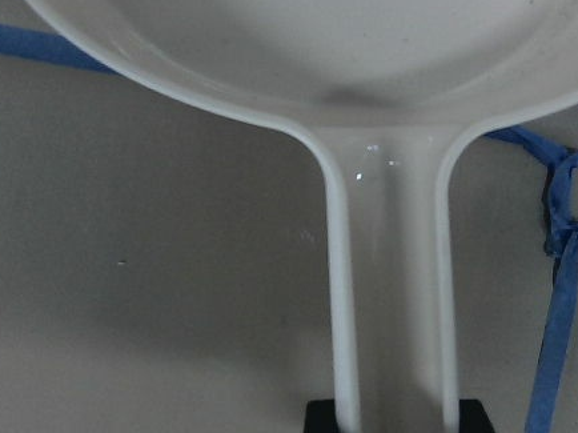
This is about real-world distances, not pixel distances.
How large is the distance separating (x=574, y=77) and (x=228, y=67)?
0.358 feet

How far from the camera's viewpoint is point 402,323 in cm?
14.5

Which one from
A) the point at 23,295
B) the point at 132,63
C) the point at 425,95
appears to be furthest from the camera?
the point at 23,295

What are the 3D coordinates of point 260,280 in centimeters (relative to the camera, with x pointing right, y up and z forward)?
(-1.0, -2.3, 22.7)

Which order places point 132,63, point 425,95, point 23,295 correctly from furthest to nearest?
point 23,295 > point 425,95 > point 132,63

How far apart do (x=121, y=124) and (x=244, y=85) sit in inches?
1.86

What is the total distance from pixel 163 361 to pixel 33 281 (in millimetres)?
54

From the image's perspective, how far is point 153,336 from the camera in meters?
0.230

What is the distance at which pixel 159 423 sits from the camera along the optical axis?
0.233 meters

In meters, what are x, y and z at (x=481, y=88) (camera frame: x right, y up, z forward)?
(0.064, 0.043, 0.201)

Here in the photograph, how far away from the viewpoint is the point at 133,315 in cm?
22.9

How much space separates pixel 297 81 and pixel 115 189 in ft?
0.246

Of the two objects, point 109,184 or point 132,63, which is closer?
point 132,63

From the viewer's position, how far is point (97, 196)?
8.88 inches

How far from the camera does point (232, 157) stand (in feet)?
0.731

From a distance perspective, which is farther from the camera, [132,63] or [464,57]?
[464,57]

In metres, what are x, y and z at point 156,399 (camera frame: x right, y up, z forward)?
(-0.048, -0.067, 0.232)

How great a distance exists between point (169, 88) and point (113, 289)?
95 mm

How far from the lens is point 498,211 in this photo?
0.222 metres

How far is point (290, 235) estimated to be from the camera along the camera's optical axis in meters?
0.225

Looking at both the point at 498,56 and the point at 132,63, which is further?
the point at 498,56

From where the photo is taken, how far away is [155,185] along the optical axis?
0.737 ft

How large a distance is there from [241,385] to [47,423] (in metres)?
0.072
